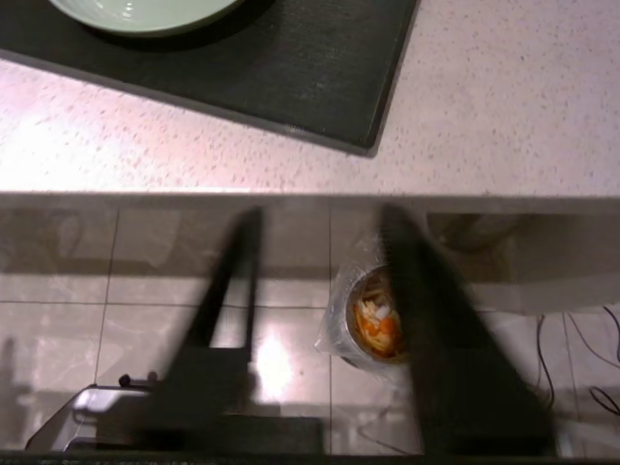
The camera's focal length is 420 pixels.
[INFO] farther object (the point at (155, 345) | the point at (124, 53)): point at (155, 345)
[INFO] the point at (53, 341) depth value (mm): 1049
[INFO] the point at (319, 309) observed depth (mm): 1093
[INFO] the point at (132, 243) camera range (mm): 1128
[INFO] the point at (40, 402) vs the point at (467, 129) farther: point at (40, 402)
